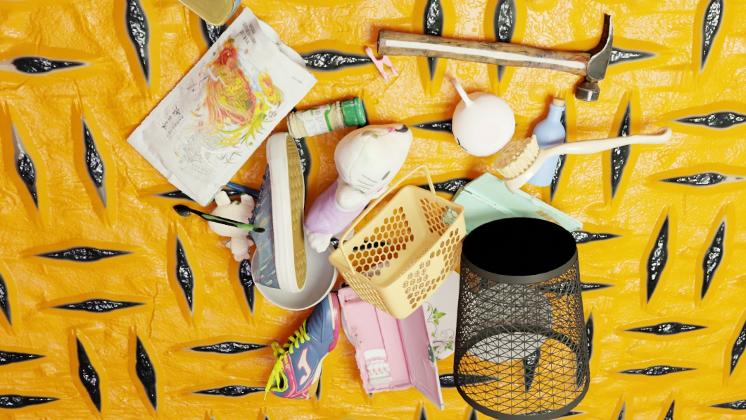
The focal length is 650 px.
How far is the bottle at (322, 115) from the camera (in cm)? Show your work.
Edges: (287, 126), (365, 109)
Actual span ≈ 11.5 cm
Span in pixels = sqrt((365 - 287)^2 + (126 - 109)^2) = 80 px
Distance = focal length * actual span / span in pixels = 650 * 11.5 / 80 = 93.4 cm
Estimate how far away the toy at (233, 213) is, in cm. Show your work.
Edges: (243, 194), (238, 261)
Actual span ≈ 10.4 cm
Span in pixels = sqrt((243 - 238)^2 + (261 - 194)^2) = 67 px
Distance = focal length * actual span / span in pixels = 650 * 10.4 / 67 = 100.9 cm
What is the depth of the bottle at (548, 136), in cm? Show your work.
Edges: (554, 97), (544, 186)
Actual span ≈ 13.4 cm
Span in pixels = sqrt((554 - 544)^2 + (186 - 97)^2) = 90 px
Distance = focal length * actual span / span in pixels = 650 * 13.4 / 90 = 96.8 cm
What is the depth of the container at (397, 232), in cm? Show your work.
Edges: (458, 204), (362, 299)
Actual span ≈ 19.7 cm
Span in pixels = sqrt((458 - 362)^2 + (299 - 204)^2) = 135 px
Distance = focal length * actual span / span in pixels = 650 * 19.7 / 135 = 94.9 cm
